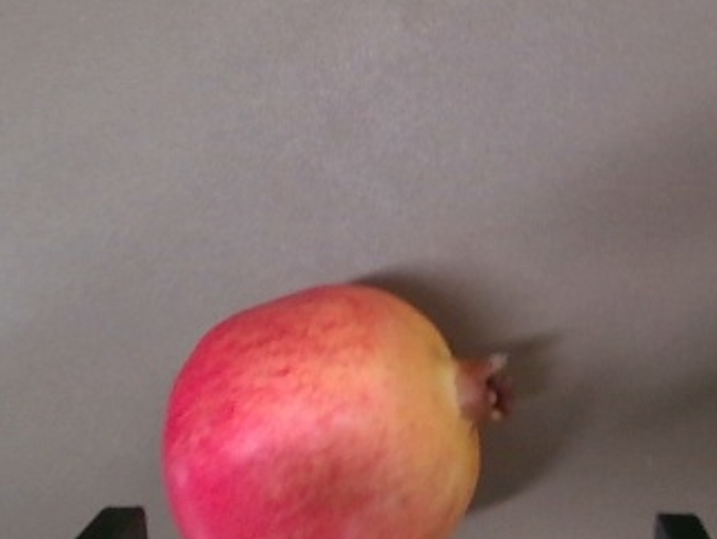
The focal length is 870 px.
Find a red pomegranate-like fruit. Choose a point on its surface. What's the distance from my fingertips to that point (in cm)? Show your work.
Where the fingertips would meet: pixel (407, 533), depth: about 16.4 cm
Red pomegranate-like fruit: pixel (328, 439), depth: about 18.2 cm
Ahead = object depth - fingertip depth = 18.2 - 16.4 = 1.8 cm
Right of the fingertips: about -1.8 cm
Down from the fingertips: about -1.3 cm
Distance = sqrt(ahead^2 + right^2 + down^2) = sqrt(1.8^2 + (-1.8)^2 + (-1.3)^2) = 2.9 cm
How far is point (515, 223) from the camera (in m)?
0.239
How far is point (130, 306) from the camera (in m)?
0.265
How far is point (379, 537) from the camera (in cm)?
18.7
